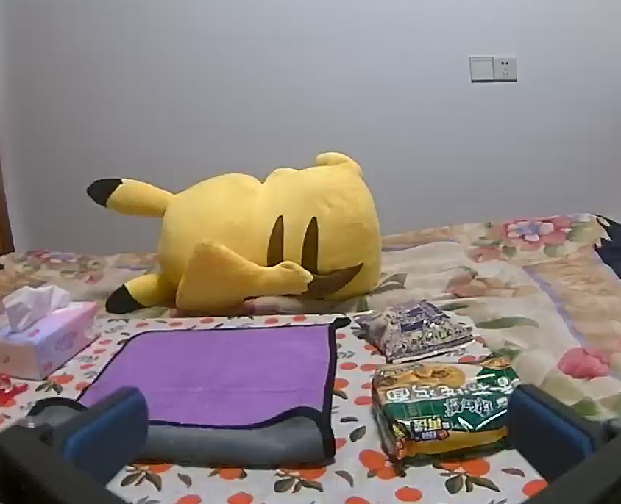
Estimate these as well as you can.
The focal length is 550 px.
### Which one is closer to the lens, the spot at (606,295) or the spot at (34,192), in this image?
The spot at (606,295)

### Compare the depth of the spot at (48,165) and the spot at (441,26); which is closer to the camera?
The spot at (441,26)

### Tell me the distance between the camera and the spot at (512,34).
About 1.79 metres

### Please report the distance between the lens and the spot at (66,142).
About 2.07 metres

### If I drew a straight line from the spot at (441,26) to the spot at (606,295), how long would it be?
About 1.34 metres

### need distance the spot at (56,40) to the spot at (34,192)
About 0.66 metres

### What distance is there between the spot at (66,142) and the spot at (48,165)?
About 0.14 metres

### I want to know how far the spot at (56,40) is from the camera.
About 1.97 metres

